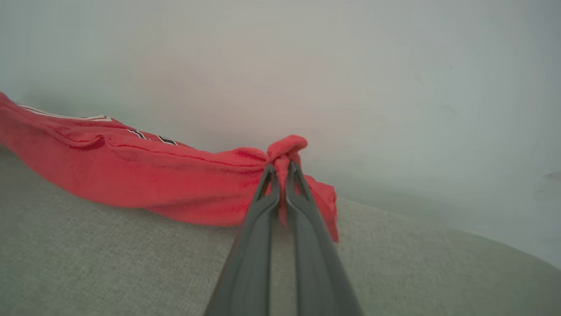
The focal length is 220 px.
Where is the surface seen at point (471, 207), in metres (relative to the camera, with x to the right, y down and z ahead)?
(0.366, 0.100, 0.396)

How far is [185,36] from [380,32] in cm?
27.5

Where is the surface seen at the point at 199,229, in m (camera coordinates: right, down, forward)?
(-0.073, 0.068, 0.197)

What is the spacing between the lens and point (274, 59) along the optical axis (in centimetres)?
31.2

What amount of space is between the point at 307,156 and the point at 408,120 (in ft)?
0.581

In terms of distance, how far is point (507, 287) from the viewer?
202 mm

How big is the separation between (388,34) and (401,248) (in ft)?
0.808

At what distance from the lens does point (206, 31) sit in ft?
1.015

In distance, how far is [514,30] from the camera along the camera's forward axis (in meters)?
0.222

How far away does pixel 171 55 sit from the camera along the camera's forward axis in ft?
1.143

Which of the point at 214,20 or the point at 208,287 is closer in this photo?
the point at 208,287

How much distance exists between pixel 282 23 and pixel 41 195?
0.325m

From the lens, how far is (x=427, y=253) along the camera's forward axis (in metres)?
0.217

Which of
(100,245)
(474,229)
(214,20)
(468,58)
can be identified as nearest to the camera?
(100,245)

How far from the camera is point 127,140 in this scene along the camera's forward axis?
203mm

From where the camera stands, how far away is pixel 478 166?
340 millimetres

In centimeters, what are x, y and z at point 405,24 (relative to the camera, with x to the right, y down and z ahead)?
(14.8, -15.3, 24.7)

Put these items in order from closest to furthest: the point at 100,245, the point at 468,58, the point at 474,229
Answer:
the point at 100,245 → the point at 468,58 → the point at 474,229

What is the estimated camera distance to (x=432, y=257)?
0.215 m

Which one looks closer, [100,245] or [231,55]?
[100,245]

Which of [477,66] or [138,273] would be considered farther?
[477,66]

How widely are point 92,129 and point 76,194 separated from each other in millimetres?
67

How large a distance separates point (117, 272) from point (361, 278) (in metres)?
0.198
